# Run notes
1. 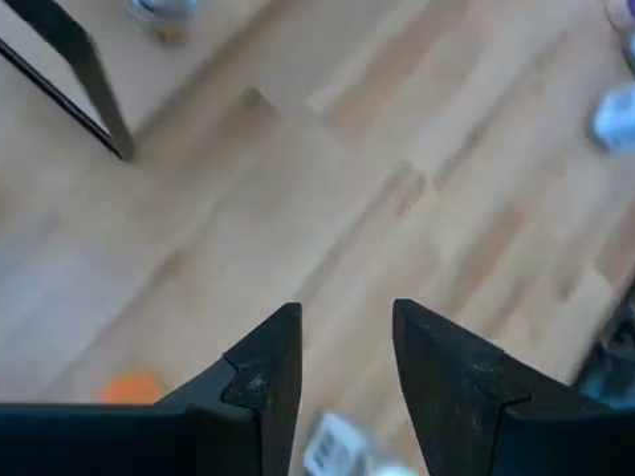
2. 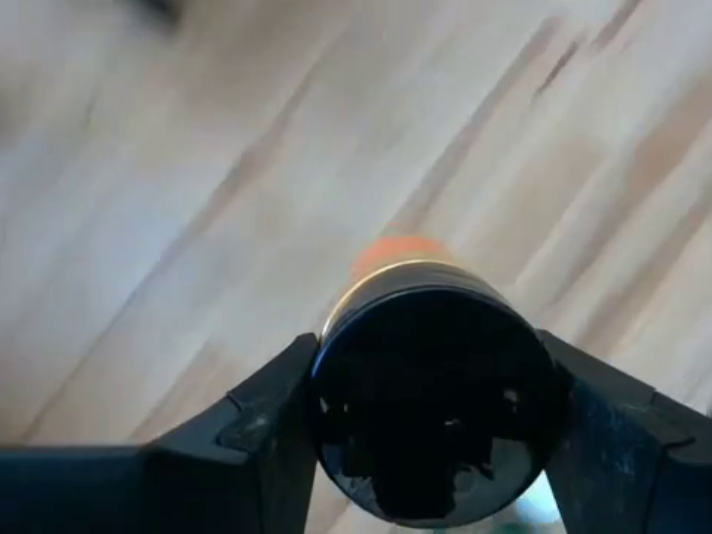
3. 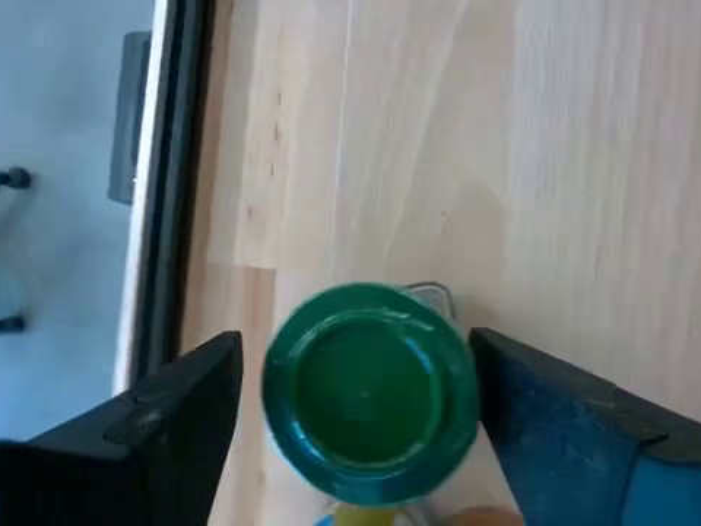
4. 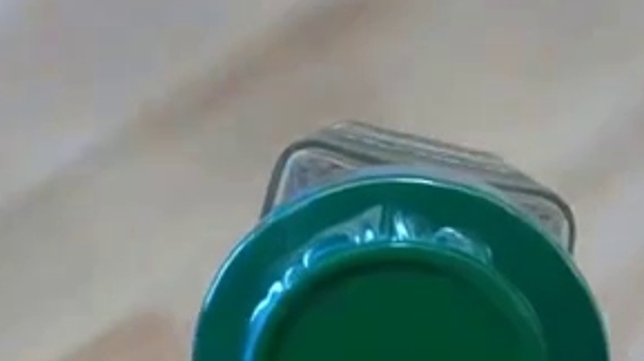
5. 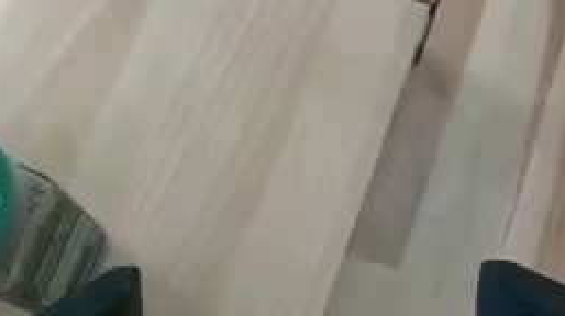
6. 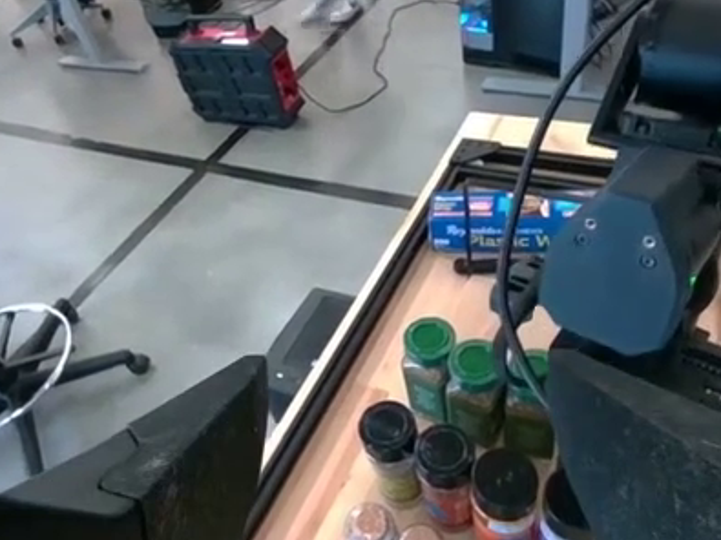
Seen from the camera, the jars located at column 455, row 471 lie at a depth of 415 millimeters.
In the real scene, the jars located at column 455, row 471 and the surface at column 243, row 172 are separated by 2168 millimeters, point to point.
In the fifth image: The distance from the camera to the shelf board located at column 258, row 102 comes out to 325 millimeters.
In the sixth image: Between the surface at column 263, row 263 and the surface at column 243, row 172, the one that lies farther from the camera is the surface at column 243, row 172.
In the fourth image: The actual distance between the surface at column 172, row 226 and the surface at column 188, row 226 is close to 5 millimeters.
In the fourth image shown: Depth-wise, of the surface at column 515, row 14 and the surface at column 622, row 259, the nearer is the surface at column 515, row 14.
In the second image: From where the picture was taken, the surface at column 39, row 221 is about 255 millimeters away.
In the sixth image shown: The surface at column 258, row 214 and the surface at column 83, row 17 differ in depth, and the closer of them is the surface at column 258, row 214.
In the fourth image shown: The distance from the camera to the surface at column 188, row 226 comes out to 219 millimeters.
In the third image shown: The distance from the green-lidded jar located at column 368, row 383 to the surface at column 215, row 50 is 250 millimeters.
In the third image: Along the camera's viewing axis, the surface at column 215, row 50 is 274 millimeters out.
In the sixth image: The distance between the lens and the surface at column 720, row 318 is 639 millimeters.
